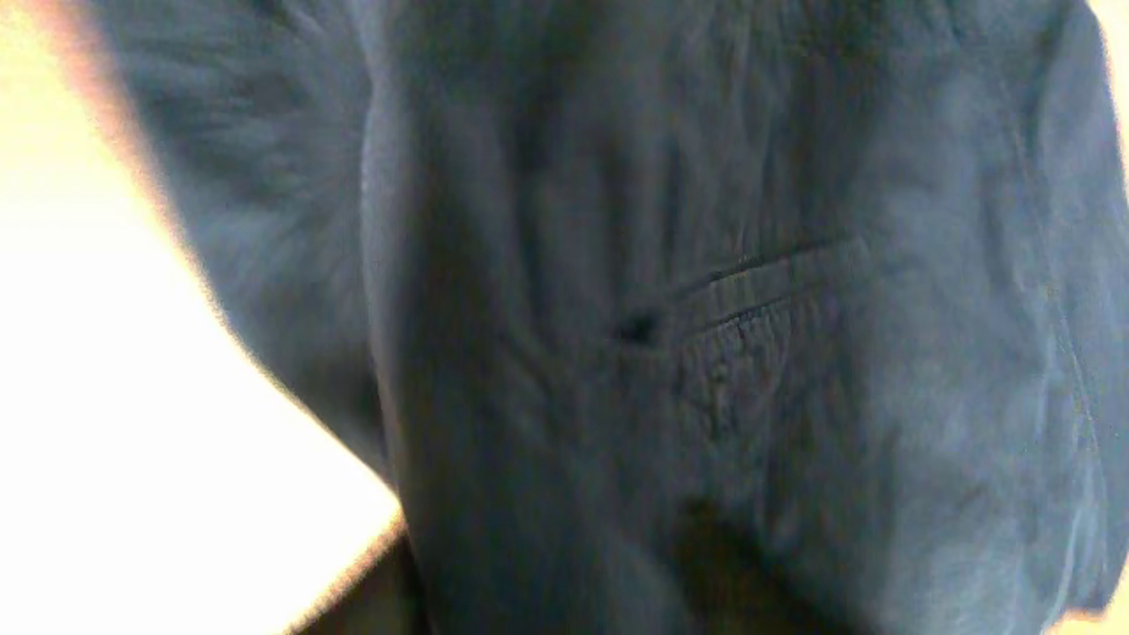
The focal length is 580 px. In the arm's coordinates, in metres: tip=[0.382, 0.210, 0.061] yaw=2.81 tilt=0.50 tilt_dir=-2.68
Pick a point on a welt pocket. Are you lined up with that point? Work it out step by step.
Welt pocket: pixel (759, 309)
Going straight down, the gripper lands at: (502, 447)
Gap right in the picture ≈ 0.075 m
Gap up in the picture ≈ 0.030 m
Picture right, in the arm's axes = (cos(yaw), sin(yaw)) = (cos(2.81), sin(2.81)) = (-0.946, 0.326)
Picture up, in the arm's axes = (-sin(yaw), cos(yaw)) = (-0.326, -0.946)
Move = gap right * picture right + gap up * picture up = 0.075 * (-0.946, 0.326) + 0.030 * (-0.326, -0.946) = (-0.081, -0.004) m
Goal = tip + move = (0.382, 0.210) + (-0.081, -0.004) = (0.301, 0.206) m
Distance to move = sqrt((-0.081)^2 + (-0.004)^2) = 0.081 m
Lined up (within 0.02 m)? 0.081 >= 0.02, so no
